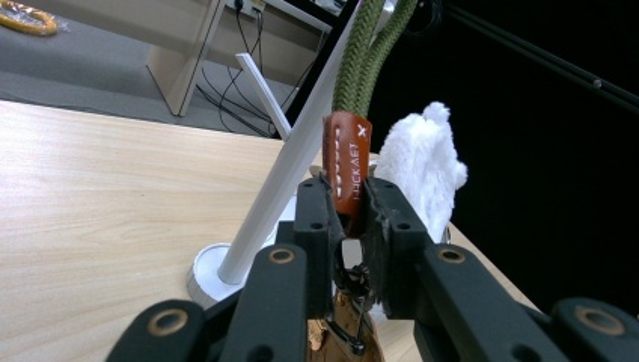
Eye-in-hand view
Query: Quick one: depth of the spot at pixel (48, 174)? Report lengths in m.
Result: 0.242 meters
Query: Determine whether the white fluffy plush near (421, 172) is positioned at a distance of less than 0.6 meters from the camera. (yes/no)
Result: yes
